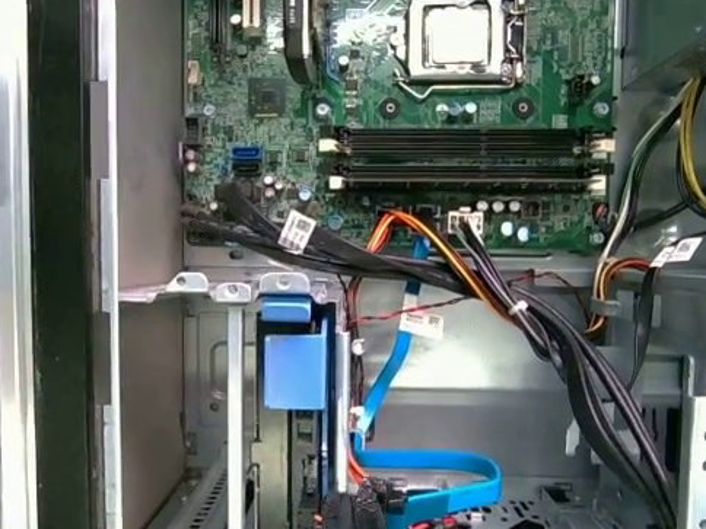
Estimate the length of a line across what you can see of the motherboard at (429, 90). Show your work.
Actual span ≈ 24.3 cm
Endpoints: (185, 86), (612, 94)
Span in pixels = sqrt((612 - 185)^2 + (94 - 86)^2) = 427 px
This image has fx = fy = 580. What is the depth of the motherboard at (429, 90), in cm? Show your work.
Distance = focal length * actual span / span in pixels = 580 * 24.3 / 427 = 33.0 cm
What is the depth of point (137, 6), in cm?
27.5
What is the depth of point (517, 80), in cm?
32.1
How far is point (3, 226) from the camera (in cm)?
36.8
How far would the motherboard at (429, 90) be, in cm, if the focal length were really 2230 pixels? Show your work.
Distance = focal length * actual span / span in pixels = 2230 * 24.3 / 427 = 126.9 cm
